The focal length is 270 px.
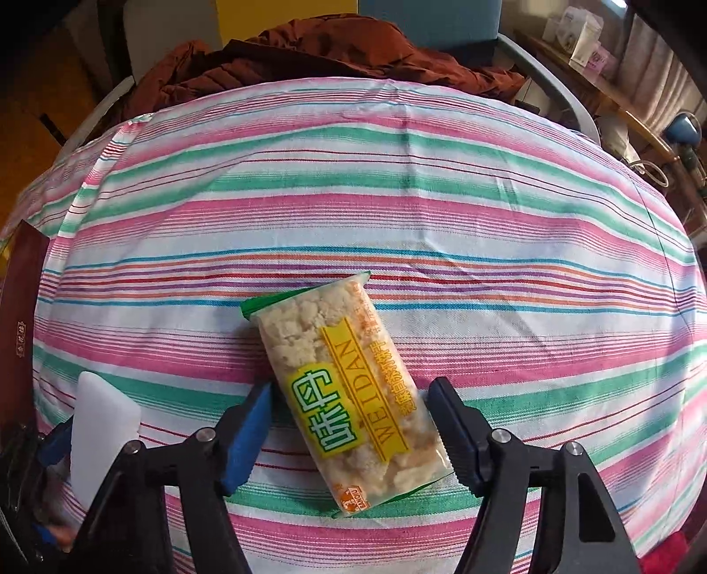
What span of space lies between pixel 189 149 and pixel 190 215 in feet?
0.269

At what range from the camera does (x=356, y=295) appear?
0.114 meters

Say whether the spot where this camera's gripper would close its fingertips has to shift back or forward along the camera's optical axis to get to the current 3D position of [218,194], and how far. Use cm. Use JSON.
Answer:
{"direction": "forward", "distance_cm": 2.2}

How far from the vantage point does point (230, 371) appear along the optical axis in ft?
0.394

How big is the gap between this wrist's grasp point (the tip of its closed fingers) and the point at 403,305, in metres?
0.045

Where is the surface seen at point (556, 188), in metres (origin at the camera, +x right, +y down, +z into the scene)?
(0.166, -0.098, 0.158)

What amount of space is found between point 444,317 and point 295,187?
0.377ft

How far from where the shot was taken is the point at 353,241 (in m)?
0.141

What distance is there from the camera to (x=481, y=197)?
152 mm

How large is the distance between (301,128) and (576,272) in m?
0.222

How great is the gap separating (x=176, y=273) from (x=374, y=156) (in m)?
0.145

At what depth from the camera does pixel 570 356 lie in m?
0.120

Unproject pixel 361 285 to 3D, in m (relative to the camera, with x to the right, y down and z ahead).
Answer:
(0.004, -0.010, 0.118)

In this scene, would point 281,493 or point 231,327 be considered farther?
point 231,327

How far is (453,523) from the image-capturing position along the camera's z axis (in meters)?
0.095

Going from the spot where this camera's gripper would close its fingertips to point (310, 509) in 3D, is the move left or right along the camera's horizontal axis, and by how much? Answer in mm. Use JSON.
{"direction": "left", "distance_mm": 21}

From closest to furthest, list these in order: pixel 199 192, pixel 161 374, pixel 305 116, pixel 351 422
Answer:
pixel 351 422 < pixel 161 374 < pixel 199 192 < pixel 305 116

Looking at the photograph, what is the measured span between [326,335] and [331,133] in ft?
0.494

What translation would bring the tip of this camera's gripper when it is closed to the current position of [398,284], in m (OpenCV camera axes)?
(0.022, -0.049, 0.005)

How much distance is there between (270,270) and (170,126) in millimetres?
231

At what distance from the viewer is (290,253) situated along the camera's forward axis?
5.43 inches

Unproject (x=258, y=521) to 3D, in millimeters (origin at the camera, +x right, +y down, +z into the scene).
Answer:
(-46, 103, 96)

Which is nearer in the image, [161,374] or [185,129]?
[161,374]

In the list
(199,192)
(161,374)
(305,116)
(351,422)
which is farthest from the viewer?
(305,116)

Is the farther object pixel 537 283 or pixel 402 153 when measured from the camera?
pixel 402 153

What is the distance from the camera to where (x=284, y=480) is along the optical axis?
0.343 feet

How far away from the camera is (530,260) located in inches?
5.44
